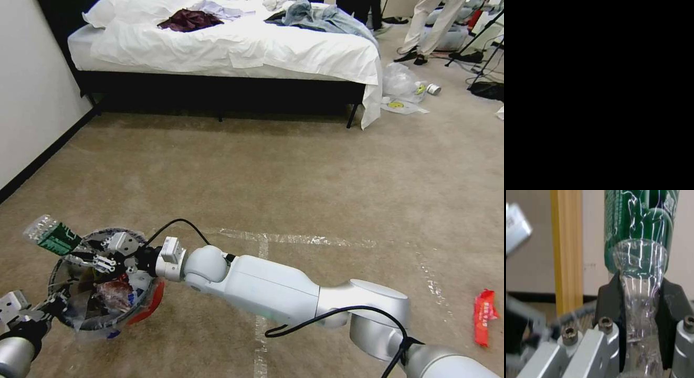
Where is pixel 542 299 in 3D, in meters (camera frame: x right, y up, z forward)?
(-0.325, -0.066, 1.080)

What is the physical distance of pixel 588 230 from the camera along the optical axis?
95.8 cm

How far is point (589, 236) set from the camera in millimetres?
967

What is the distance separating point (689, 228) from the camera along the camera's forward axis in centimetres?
95.6

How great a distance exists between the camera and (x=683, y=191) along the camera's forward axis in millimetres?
907

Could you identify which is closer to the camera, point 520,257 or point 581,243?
point 581,243

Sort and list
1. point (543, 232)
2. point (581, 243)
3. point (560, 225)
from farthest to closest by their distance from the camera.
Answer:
point (543, 232) → point (581, 243) → point (560, 225)

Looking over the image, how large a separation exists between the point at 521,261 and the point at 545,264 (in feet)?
0.420

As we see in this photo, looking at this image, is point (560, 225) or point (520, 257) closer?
point (560, 225)

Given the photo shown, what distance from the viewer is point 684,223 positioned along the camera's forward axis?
95.1 cm

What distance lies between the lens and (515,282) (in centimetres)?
106.9

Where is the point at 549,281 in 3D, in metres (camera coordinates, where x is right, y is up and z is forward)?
(-0.276, 0.009, 1.052)

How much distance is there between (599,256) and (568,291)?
35.0 centimetres

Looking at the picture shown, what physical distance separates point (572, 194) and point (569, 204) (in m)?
0.042

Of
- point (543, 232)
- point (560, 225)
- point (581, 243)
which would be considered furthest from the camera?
point (543, 232)

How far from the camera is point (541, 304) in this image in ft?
3.549

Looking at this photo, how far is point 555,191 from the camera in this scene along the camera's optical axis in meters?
0.554

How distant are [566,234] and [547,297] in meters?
0.510

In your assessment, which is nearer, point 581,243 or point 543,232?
point 581,243

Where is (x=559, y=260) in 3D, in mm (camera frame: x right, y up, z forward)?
(-126, 57, 602)

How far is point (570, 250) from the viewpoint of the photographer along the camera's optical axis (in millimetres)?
697

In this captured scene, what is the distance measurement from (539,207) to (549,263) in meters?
0.219

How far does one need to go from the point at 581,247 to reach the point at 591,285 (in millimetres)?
229
